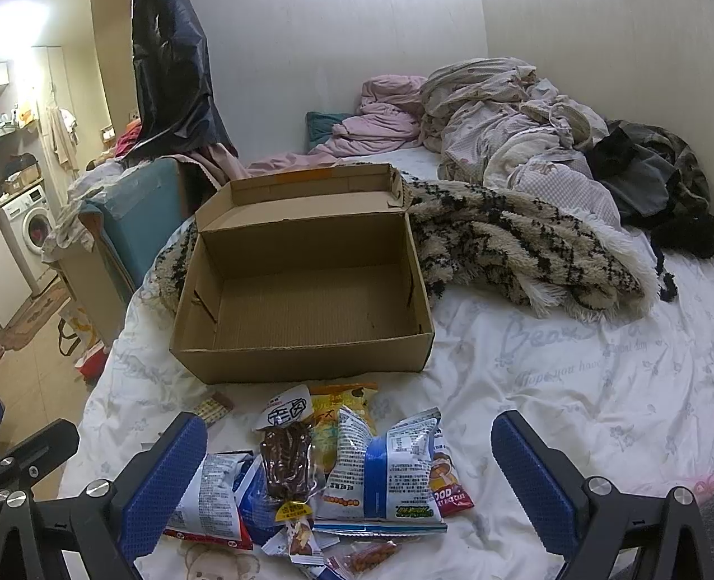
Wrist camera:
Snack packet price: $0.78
Who's farther from the camera here, the spot at pixel <521, 247> or the spot at pixel <349, 538>?
the spot at pixel <521, 247>
quick q: the brown meat snack at pixel <288, 459> farther from cam than the spot at pixel <542, 135>?
no
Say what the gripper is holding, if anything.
Nothing
distance camera the spot at pixel <563, 285>
43.2 cm
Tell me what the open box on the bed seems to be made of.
It seems to be made of brown cardboard.
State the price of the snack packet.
The snack packet costs $0.78.
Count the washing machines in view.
There is one washing machine.
